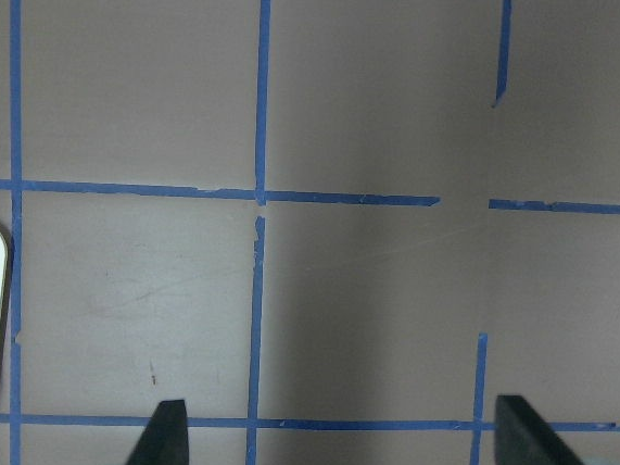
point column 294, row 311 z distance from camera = 52 centimetres
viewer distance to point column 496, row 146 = 52 centimetres
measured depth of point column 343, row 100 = 51 centimetres
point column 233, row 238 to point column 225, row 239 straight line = 1 centimetre
